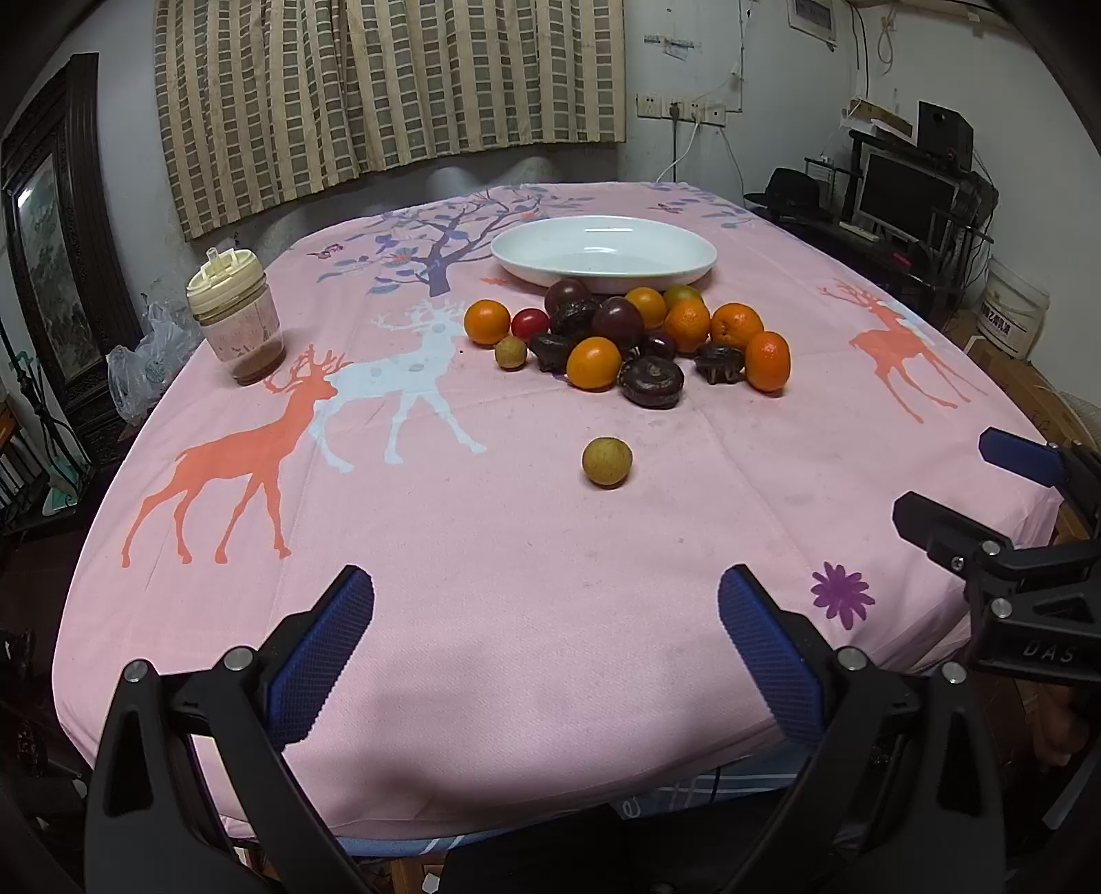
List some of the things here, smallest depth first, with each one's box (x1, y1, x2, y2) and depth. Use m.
orange citrus fruit: [745, 331, 791, 393], 0.257 m
dark brown mushroom: [619, 356, 685, 409], 0.262 m
orange citrus fruit: [566, 336, 621, 391], 0.273 m
dark brown mushroom: [694, 343, 745, 384], 0.275 m
plastic bottle with lid: [186, 248, 285, 384], 0.278 m
orange citrus fruit: [710, 303, 765, 350], 0.286 m
orange citrus fruit: [663, 300, 710, 355], 0.293 m
dark brown mushroom: [528, 333, 577, 373], 0.294 m
dark brown mushroom: [550, 299, 600, 340], 0.306 m
orange citrus fruit: [464, 299, 511, 347], 0.325 m
orange citrus fruit: [625, 287, 667, 329], 0.326 m
orange citrus fruit: [663, 285, 703, 310], 0.334 m
white oval plate: [491, 215, 717, 294], 0.472 m

